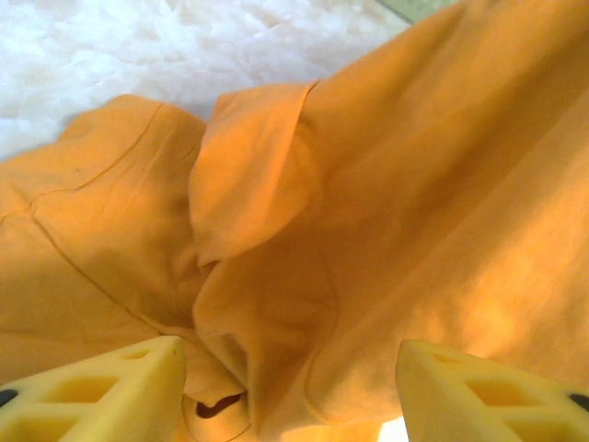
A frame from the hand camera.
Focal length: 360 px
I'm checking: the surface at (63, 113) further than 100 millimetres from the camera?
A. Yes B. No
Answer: A
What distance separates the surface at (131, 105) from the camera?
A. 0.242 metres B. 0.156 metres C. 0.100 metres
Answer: A
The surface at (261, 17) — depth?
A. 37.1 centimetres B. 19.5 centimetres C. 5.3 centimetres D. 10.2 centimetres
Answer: A
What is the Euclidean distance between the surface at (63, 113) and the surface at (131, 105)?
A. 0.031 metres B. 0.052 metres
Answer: B
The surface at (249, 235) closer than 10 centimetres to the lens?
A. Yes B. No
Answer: B
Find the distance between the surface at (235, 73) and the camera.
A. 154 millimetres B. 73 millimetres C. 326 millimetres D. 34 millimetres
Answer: C
